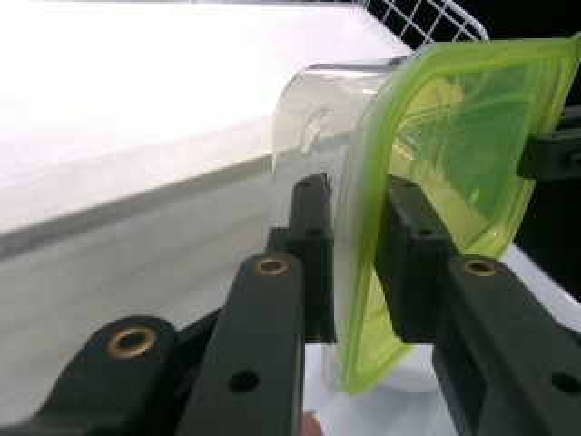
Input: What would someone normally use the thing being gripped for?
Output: Storing food.
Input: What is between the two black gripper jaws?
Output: The rim of a clear plastic container with a green lid is between the jaws.
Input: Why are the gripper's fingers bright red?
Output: They aren't red; they're black.
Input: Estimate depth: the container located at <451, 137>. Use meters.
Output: It's roughly 0.174 m from the lens.
